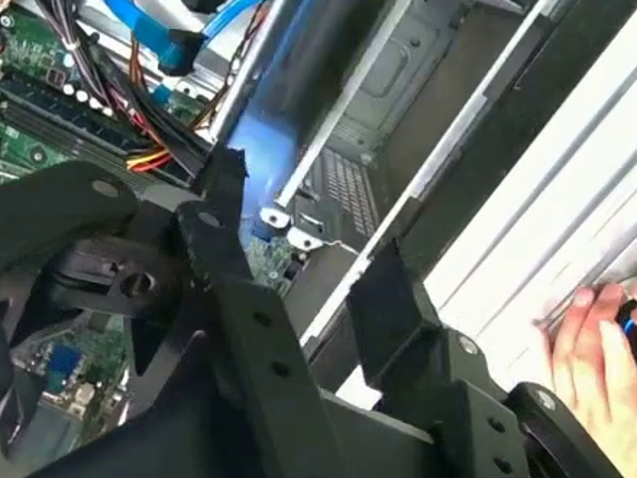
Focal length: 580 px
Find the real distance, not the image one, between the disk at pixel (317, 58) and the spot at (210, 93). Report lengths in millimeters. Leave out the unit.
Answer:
162
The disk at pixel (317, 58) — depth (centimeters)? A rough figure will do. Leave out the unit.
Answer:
22
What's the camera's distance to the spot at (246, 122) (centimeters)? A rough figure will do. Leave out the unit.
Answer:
23
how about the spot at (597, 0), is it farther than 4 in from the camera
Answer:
yes
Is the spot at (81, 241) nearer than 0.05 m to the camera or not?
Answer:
no
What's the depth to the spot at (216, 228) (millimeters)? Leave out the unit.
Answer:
111
